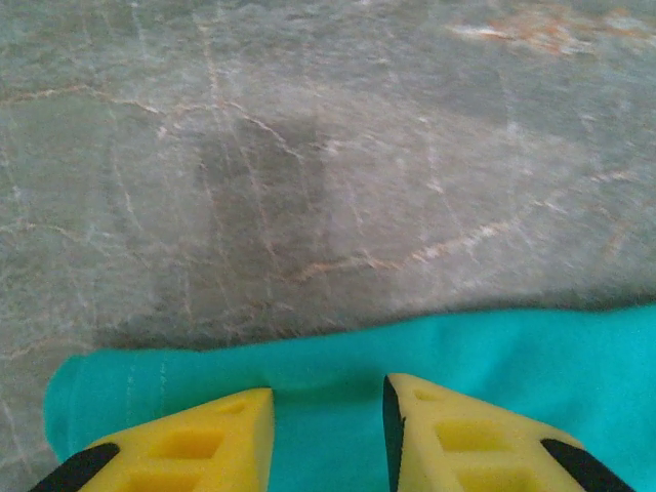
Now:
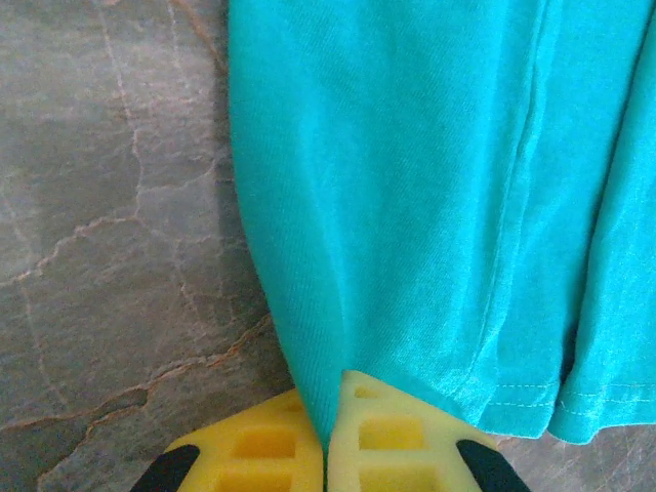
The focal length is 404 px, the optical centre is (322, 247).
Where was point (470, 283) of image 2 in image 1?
out of view
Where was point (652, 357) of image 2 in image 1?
out of view
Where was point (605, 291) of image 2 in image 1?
out of view
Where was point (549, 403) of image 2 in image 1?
out of view
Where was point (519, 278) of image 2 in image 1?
out of view
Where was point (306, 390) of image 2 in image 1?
on the gripper
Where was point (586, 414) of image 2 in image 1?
out of view
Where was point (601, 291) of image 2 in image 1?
out of view
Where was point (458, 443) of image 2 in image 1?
on the gripper
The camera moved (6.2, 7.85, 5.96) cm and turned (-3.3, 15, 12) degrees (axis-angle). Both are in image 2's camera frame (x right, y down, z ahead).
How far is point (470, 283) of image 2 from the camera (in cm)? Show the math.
In image 1: out of view, so can't triangulate
Estimated depth: about 11.1 cm
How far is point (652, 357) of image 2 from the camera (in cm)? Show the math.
In image 1: out of view, so can't triangulate
Estimated depth: about 15.5 cm
